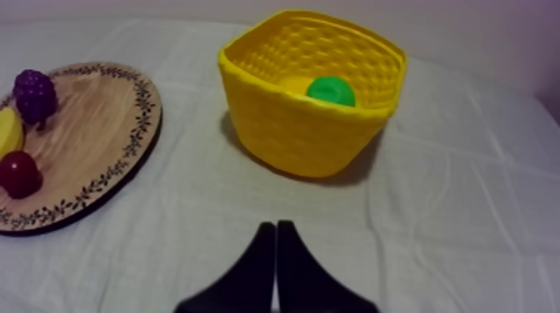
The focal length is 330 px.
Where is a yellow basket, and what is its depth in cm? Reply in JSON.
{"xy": [304, 137], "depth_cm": 29.4}
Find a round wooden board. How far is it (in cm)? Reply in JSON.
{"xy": [96, 125], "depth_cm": 34.8}
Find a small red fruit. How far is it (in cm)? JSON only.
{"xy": [18, 172], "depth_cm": 24.4}
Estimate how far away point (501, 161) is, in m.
0.43
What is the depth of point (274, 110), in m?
0.28
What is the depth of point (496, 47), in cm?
58.3
